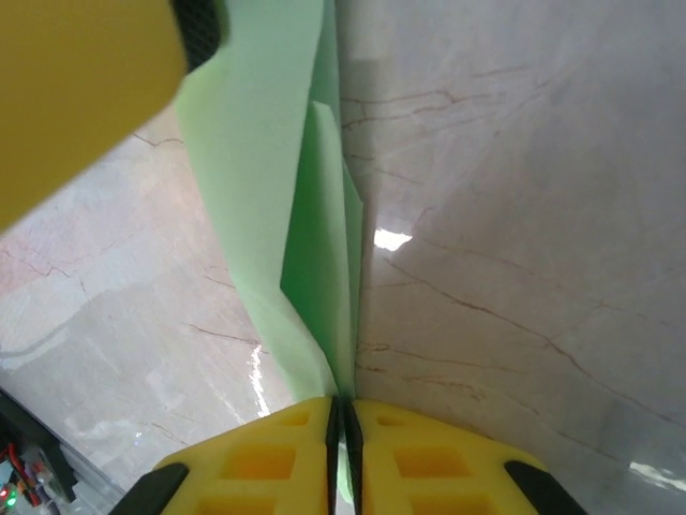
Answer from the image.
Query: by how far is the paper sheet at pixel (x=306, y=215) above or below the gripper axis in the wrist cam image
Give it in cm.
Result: Target offset 4.7 centimetres up.
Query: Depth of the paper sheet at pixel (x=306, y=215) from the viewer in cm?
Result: It's about 7.3 centimetres away.
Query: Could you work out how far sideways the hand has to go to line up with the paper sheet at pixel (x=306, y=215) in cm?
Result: Probably 0.7 centimetres to the left.
